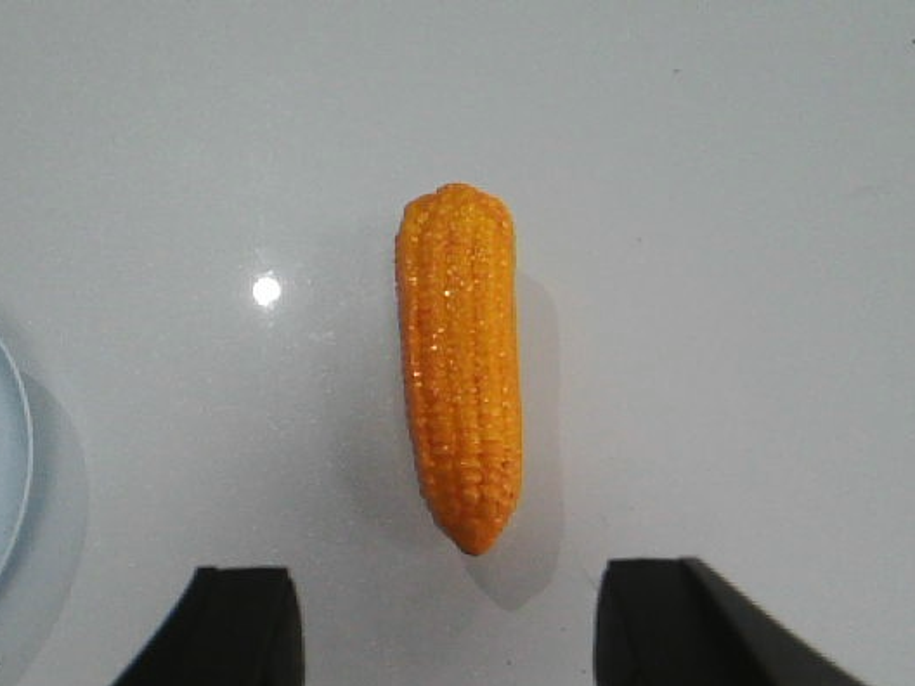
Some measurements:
1. In the real world, how long is the corn at x=454, y=243?
0.135 meters
2. Along the viewing direction, how far away is the corn at x=454, y=243?
0.307 meters
3. What's the minimum gripper opening that fits around the corn at x=454, y=243?
0.040 meters
